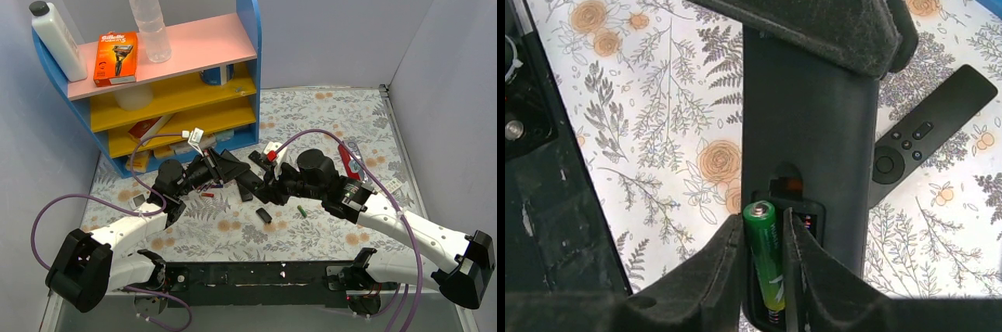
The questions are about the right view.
Operator: How far must the end effector move forward until its tips are level with the remote seen at column 811, row 88? No need to be exact. Answer in a sentence.
Robot: The approach depth from the fingertips to the remote seen at column 811, row 88 is about 2 cm.
Operator: Is the remote seen at column 811, row 88 left or right of the robot hand? Answer in a sentence.
Robot: Aligning the TCP with the remote seen at column 811, row 88 requires a shift to the right.
